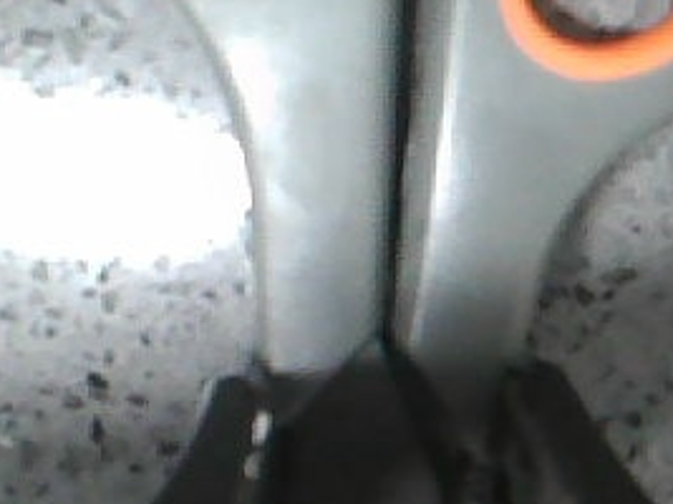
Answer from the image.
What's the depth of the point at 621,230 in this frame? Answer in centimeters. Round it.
12 cm.
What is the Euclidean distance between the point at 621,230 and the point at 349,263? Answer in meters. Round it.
0.03 m.
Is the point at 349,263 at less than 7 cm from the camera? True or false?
False.
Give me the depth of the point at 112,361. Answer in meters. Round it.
0.13 m.
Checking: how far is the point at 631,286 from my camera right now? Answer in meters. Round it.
0.13 m.
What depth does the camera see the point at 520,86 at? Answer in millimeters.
110 mm.
